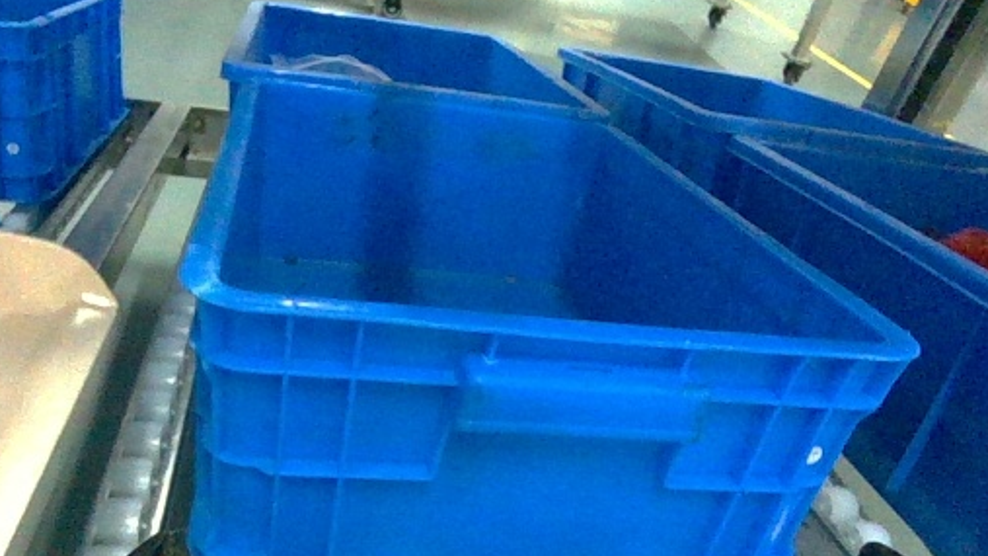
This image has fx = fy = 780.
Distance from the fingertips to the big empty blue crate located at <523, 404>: 21.9 centimeters.
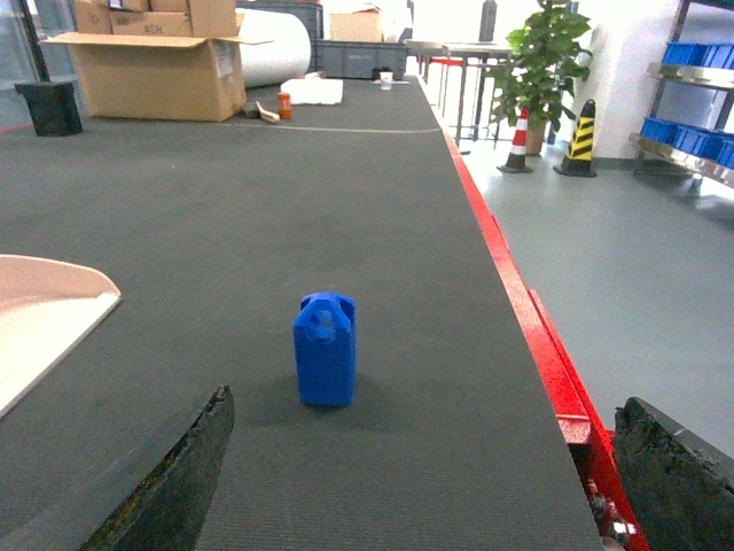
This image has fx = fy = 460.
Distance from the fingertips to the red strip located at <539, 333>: 43.3 centimeters.
